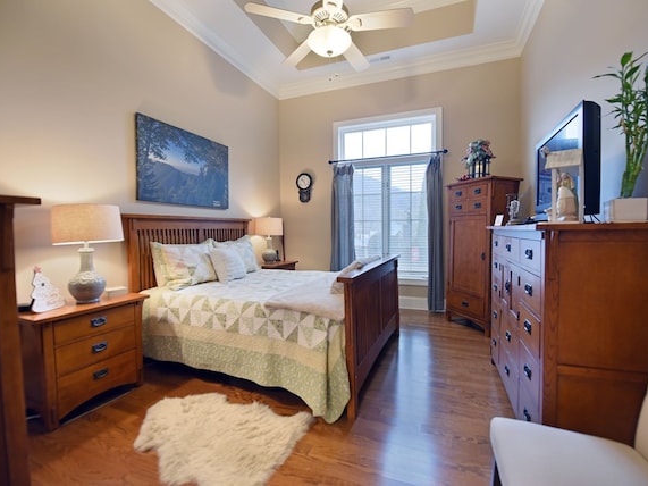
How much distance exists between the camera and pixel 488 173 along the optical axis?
321 cm

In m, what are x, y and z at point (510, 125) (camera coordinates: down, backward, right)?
(-1.46, -3.52, 2.33)

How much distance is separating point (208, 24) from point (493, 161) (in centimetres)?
368

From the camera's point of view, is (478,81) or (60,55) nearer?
(60,55)

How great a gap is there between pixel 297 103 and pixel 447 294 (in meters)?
3.61

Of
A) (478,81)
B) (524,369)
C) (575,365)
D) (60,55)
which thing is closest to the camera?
(575,365)

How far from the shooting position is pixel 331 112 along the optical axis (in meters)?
4.38

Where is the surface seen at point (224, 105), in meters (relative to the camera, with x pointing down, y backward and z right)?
(-1.69, -3.59, -1.22)

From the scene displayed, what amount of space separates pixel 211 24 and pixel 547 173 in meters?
3.56

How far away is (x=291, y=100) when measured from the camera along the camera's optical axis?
463cm

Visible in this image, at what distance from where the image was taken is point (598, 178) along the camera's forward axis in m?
1.42

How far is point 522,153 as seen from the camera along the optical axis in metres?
3.41

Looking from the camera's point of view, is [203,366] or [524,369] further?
[203,366]

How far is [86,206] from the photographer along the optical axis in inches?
76.5

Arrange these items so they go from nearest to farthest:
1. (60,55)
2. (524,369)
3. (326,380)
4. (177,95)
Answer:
1. (524,369)
2. (326,380)
3. (60,55)
4. (177,95)

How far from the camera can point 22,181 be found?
6.29 feet

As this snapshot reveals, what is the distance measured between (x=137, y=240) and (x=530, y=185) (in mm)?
4014

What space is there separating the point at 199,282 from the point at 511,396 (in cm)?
252

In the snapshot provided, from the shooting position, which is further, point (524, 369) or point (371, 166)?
point (371, 166)

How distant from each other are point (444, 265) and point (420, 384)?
2073mm

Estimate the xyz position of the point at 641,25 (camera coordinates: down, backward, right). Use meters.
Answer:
(-1.08, -1.38, 1.58)

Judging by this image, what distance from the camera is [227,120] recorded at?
11.9ft

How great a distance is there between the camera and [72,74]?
215 centimetres
